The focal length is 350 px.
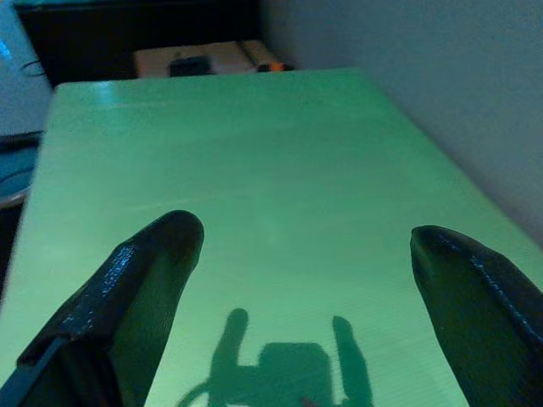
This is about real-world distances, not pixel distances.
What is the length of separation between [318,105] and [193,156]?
0.645 feet

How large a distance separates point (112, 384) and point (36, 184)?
0.354m

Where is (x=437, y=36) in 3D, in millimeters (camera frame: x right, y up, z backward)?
(191, 201, -409)

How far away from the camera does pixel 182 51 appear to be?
0.797m

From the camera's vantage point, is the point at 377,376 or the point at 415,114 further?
the point at 415,114

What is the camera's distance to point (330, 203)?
1.158 ft

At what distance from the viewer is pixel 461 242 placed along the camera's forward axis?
0.272 feet

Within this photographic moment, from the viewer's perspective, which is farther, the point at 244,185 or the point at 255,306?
the point at 244,185

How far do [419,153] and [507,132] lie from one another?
0.093 m

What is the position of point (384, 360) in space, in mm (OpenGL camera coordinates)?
(78, -111, -249)

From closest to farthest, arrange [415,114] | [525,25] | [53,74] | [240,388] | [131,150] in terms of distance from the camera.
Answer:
[240,388] < [525,25] < [131,150] < [415,114] < [53,74]

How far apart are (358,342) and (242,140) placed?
0.852 feet

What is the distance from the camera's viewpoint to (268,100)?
18.92 inches

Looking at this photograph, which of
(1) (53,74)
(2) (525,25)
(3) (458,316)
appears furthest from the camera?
(1) (53,74)

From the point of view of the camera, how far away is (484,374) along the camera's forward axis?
7.0 centimetres

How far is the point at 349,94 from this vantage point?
0.511 metres

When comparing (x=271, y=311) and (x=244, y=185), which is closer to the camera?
(x=271, y=311)

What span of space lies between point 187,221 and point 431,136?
1.437 feet

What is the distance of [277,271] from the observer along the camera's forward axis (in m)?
0.292

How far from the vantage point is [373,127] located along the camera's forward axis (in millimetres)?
455

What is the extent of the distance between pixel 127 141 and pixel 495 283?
402mm

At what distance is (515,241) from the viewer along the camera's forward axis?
33.7 centimetres

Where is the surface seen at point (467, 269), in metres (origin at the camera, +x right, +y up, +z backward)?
(0.042, -0.014, -0.076)
